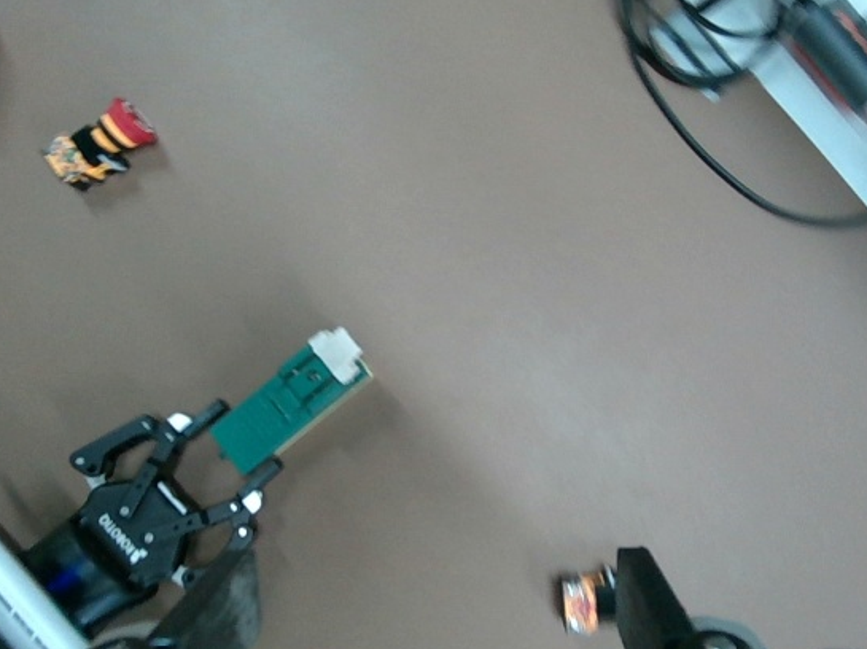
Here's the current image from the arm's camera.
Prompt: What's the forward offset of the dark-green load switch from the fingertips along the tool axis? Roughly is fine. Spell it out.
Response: twenty-nine centimetres

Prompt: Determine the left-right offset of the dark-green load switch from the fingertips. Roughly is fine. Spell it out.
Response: left eleven centimetres

